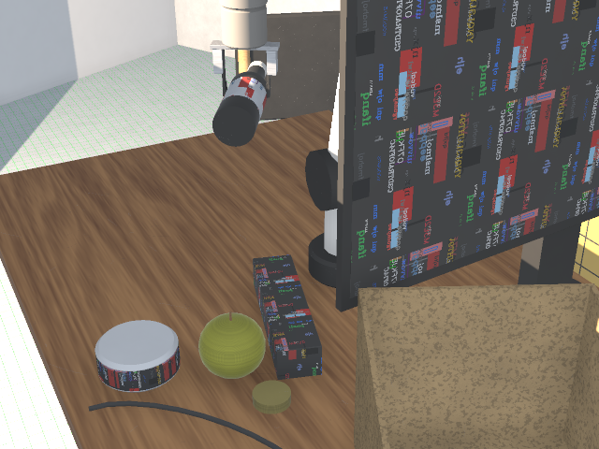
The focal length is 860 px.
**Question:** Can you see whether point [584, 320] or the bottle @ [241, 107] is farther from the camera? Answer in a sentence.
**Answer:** The bottle @ [241, 107] is deeper.

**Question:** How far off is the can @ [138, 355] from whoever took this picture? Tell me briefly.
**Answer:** Approximately 86.1 centimeters.

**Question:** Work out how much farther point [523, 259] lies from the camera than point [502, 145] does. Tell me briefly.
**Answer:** About 13.9 centimeters further away.

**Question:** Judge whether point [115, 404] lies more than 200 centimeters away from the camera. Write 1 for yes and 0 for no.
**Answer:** 0

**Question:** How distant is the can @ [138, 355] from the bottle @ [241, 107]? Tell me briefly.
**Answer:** ~42.7 centimeters

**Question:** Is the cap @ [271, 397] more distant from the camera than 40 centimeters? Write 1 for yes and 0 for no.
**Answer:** 1

